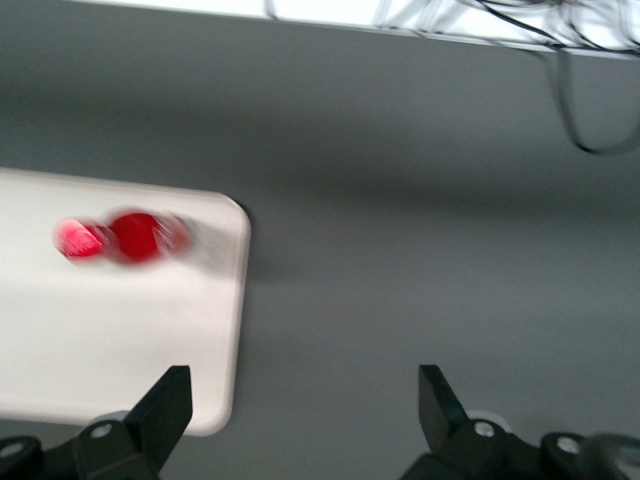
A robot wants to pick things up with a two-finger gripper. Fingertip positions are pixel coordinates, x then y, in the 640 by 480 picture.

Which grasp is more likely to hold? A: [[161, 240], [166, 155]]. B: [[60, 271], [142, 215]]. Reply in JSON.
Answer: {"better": "B", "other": "misses"}

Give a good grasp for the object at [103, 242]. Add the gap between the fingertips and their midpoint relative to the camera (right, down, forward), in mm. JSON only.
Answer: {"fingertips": [[112, 208], [115, 272]], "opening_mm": 47, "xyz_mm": [-155, 0, 283]}

